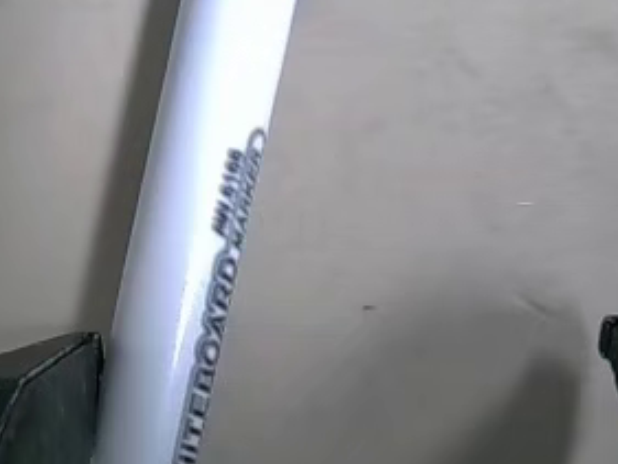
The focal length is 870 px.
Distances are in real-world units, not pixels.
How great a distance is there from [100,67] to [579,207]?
64mm

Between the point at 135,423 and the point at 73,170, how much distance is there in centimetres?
3.4

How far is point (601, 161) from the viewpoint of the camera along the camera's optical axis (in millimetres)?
115

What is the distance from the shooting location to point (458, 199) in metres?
0.11

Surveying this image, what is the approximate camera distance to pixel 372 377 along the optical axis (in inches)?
4.42

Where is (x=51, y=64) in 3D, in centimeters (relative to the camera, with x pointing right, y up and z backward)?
(-3.3, 2.2, -11.1)

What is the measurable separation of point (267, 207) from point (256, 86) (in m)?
0.02

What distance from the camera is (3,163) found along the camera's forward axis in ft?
0.36

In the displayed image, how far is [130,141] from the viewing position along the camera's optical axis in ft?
0.36

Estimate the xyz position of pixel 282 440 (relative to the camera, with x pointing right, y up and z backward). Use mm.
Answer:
(-3, -27, -112)

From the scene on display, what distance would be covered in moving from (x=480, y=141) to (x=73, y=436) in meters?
0.06

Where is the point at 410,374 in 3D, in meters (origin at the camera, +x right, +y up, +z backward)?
(0.013, -0.018, -0.112)

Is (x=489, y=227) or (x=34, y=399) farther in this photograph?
(x=489, y=227)

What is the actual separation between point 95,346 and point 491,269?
0.167ft

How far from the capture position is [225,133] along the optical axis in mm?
101

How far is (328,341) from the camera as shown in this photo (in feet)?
0.37

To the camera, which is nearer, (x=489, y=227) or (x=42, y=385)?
(x=42, y=385)

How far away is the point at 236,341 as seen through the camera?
0.11 metres

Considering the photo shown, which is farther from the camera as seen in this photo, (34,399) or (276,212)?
(276,212)

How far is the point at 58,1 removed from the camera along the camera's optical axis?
0.11 m
